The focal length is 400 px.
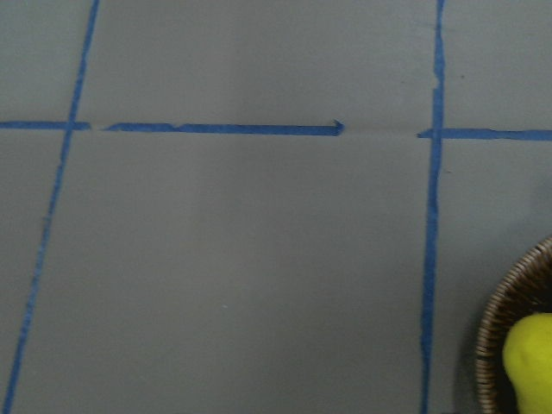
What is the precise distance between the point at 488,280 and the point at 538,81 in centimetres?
19.1

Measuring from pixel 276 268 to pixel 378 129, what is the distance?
0.166m

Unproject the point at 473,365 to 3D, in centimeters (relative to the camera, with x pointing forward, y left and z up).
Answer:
(33.1, -16.3, -13.3)

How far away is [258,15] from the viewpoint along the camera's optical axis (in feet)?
1.437

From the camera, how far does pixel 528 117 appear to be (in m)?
0.362

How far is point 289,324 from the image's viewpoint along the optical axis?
36.7 cm

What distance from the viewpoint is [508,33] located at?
381 mm

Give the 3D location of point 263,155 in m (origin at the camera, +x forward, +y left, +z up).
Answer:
(0.404, 0.014, 0.051)

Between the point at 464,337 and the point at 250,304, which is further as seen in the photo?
the point at 250,304

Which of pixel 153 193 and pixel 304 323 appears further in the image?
pixel 153 193

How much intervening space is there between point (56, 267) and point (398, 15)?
0.443 m

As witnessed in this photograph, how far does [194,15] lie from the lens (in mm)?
454

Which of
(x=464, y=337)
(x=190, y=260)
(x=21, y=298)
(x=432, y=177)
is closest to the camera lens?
(x=464, y=337)

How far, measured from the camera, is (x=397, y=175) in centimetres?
37.5

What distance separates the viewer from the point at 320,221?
380 millimetres

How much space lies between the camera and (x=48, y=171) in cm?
44.9

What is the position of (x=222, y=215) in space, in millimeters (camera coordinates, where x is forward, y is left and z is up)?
(400, 55, -10)

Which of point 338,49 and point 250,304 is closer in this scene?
point 250,304

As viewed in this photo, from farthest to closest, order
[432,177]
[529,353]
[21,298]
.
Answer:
[21,298] > [432,177] > [529,353]

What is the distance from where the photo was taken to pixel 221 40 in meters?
0.441

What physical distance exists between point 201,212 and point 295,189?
0.098 metres

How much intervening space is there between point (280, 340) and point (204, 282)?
92 mm

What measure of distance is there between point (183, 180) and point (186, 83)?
4.36 inches
